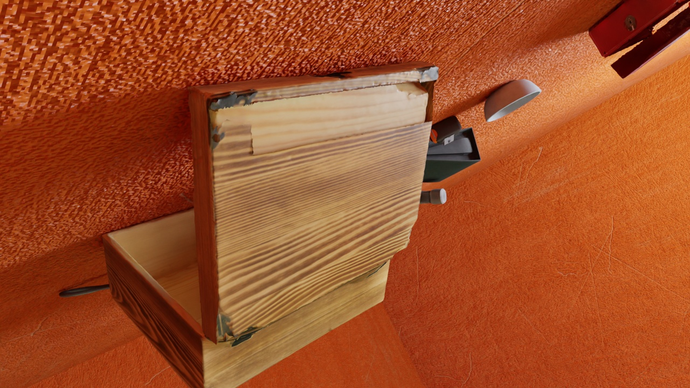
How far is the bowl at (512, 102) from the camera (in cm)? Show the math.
Endpoints: (485, 118), (539, 87)
Actual size: about 11.3 cm
Apparent size = sqrt((539 - 485)^2 + (118 - 87)^2) = 62 px
Focal length: about 490 px
Depth = focal length * actual size / apparent size = 490 * 11.3 / 62 = 89.3 cm
